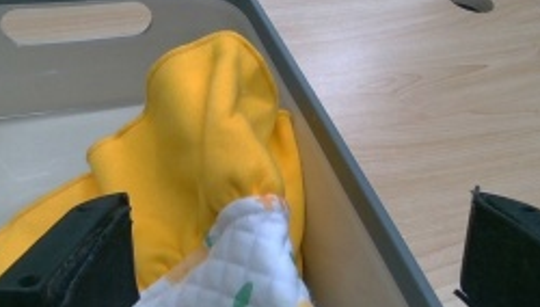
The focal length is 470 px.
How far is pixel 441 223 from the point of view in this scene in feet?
0.954

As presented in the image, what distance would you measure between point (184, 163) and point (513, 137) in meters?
0.277

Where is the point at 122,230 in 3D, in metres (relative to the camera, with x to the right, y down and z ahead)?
(-0.028, 0.015, 0.087)

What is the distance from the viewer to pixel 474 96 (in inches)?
15.37

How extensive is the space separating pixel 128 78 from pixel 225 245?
0.602ft

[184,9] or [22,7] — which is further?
[184,9]

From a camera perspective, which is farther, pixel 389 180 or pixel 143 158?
pixel 389 180

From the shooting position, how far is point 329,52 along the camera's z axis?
15.92 inches

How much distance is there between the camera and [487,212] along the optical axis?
0.090 meters

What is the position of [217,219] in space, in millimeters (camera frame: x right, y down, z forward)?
(-19, 24, 169)

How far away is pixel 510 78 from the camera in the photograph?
0.415m

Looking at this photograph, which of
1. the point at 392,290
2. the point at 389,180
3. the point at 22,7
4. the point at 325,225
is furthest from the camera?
the point at 389,180

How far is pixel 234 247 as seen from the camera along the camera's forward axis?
16.1 cm

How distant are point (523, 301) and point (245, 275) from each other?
9.2 centimetres

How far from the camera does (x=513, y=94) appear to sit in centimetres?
40.0

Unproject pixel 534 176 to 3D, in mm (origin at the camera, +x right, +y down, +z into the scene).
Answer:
(184, 16, 333)

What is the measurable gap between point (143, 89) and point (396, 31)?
24.6cm

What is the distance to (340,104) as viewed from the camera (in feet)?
1.173

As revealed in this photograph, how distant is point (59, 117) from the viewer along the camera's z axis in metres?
0.303

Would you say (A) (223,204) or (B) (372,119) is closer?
(A) (223,204)

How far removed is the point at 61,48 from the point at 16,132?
6.1cm

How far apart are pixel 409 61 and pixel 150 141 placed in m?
0.274

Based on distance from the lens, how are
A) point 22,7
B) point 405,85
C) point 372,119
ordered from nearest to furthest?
1. point 22,7
2. point 372,119
3. point 405,85
